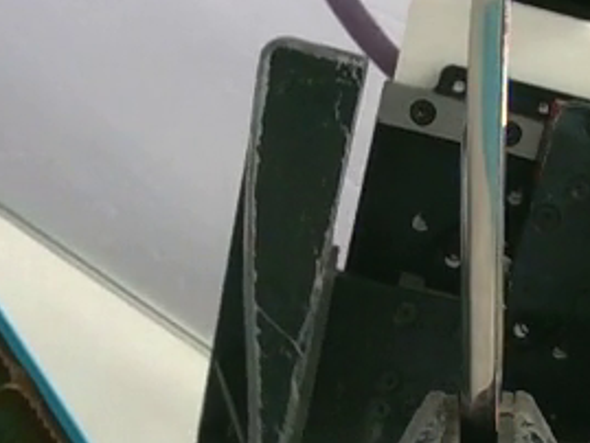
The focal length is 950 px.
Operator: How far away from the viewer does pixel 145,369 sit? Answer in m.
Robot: 0.623 m
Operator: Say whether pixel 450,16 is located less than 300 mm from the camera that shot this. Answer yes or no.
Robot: Yes
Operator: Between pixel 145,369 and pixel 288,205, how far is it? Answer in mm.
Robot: 449 mm
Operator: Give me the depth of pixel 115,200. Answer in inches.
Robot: 29.0 in
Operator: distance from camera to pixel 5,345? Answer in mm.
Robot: 475 mm
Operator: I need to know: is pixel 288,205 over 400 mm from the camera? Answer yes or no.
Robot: No
